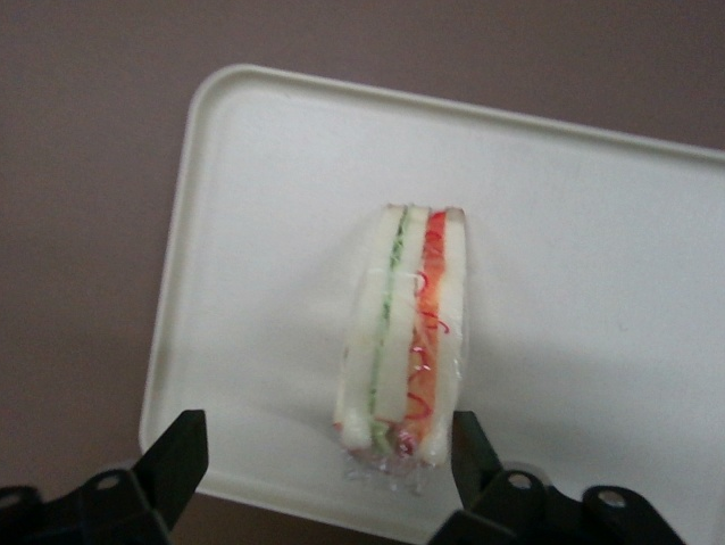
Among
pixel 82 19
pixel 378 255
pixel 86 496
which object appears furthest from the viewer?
pixel 82 19

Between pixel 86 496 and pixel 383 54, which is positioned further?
pixel 383 54

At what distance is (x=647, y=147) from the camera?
0.252 m

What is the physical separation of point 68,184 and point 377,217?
0.654ft

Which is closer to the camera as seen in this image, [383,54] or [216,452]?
[383,54]

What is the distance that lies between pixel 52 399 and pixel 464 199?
297 mm

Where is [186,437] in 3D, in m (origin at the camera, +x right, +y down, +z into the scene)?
(-0.054, 0.050, 0.134)

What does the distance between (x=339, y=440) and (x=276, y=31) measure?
0.834 ft

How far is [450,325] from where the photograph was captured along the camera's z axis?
19.6 centimetres

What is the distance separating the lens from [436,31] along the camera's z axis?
10.17 inches

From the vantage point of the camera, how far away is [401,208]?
0.851 feet

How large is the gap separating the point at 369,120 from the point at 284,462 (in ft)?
0.720

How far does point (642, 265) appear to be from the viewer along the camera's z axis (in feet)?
0.841

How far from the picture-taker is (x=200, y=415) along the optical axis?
148 millimetres

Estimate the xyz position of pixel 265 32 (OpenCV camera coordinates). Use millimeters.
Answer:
(-59, -145, 267)

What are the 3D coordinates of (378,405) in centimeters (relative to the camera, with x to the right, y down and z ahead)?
(0.7, 5.3, 17.6)

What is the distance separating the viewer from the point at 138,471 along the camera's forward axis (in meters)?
0.114

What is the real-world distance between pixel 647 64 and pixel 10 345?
43.1 centimetres

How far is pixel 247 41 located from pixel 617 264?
25.9 centimetres

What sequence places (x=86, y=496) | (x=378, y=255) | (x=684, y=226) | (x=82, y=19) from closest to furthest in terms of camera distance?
1. (x=86, y=496)
2. (x=378, y=255)
3. (x=684, y=226)
4. (x=82, y=19)

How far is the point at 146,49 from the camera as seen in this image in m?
0.273

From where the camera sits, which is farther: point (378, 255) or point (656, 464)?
point (656, 464)

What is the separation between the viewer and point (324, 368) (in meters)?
0.274
